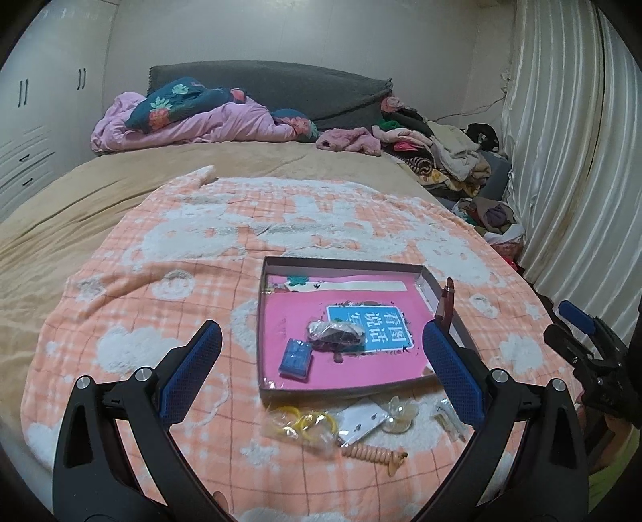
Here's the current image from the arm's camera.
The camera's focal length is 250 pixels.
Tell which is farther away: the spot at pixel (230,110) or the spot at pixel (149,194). The spot at pixel (230,110) is farther.
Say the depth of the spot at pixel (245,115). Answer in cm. Estimated at 124 cm.
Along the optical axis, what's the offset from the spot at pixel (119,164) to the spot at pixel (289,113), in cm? About 56 cm further away.
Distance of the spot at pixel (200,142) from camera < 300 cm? yes
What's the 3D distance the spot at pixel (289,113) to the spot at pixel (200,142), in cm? I'd say 59 cm.
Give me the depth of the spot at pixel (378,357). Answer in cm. The depth is 31 cm.
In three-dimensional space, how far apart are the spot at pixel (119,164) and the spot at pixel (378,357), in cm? About 132 cm, straight-line.
